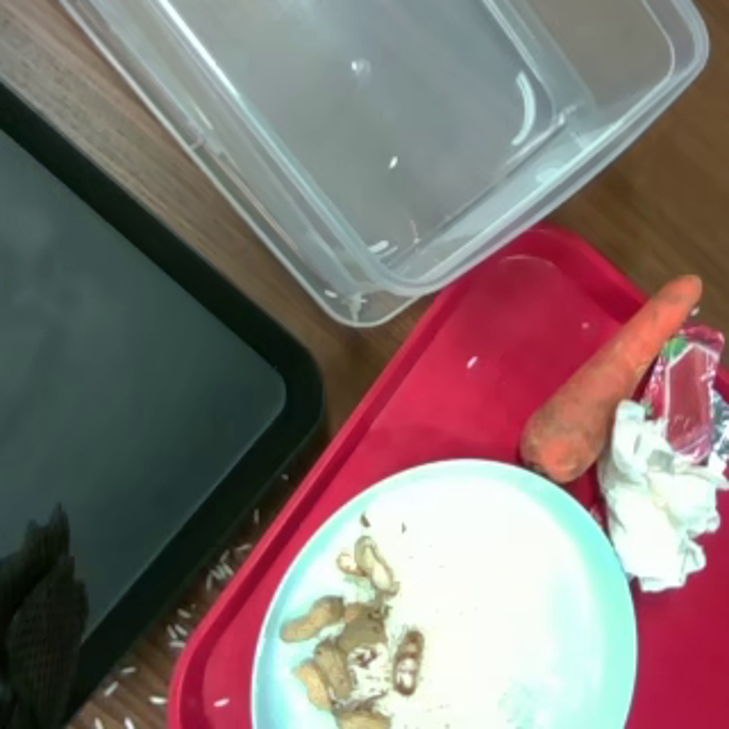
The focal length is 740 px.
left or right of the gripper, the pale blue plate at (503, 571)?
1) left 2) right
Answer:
2
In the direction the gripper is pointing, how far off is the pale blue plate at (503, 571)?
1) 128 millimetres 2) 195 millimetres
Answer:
2
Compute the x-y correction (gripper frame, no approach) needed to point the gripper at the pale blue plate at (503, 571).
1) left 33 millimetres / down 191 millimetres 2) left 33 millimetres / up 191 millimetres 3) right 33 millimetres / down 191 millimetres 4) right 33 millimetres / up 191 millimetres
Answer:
3
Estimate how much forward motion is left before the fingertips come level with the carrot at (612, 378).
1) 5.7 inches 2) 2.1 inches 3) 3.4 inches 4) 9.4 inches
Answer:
4
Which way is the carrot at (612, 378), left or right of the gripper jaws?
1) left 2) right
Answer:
2
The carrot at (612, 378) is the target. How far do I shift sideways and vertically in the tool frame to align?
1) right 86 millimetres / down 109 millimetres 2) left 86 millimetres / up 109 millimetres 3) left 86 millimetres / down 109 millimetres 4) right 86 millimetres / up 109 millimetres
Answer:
1
